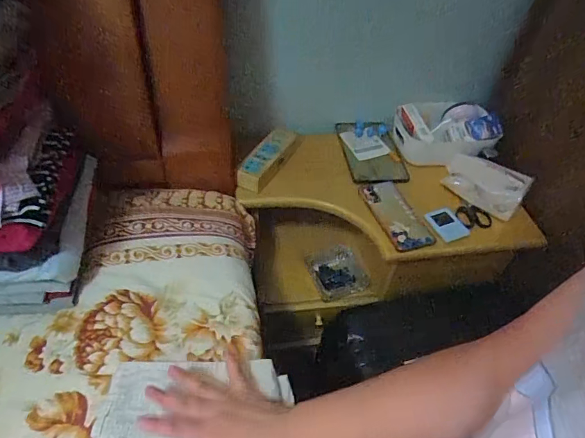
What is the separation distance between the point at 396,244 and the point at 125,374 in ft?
1.544

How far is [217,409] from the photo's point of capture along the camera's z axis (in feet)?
1.380

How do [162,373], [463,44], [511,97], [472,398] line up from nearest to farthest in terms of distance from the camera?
[472,398]
[162,373]
[463,44]
[511,97]

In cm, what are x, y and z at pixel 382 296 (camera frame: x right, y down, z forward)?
(18.4, 16.0, 84.7)

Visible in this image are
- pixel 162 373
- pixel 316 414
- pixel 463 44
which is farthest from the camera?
pixel 463 44

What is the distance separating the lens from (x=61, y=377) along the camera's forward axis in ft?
1.627

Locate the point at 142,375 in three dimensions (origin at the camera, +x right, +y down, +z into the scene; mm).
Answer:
(-172, 179, 473)

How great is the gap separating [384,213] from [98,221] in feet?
1.621

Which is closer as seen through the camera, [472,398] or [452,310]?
[472,398]

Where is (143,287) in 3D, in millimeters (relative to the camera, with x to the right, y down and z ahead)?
(-210, 97, 583)

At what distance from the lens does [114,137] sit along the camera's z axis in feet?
2.140

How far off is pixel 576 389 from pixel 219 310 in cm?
42.9

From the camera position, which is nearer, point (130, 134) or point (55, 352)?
point (55, 352)

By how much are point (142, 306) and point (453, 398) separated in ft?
1.336

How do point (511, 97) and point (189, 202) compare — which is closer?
point (189, 202)

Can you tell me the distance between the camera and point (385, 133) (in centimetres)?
97.9

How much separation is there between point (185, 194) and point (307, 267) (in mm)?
300

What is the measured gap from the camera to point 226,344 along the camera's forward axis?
21.41 inches

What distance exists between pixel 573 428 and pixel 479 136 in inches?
29.05

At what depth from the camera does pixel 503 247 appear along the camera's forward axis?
761 mm

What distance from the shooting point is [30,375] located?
49.6 cm

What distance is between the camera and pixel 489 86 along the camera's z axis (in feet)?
3.041

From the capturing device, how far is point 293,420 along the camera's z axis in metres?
0.407
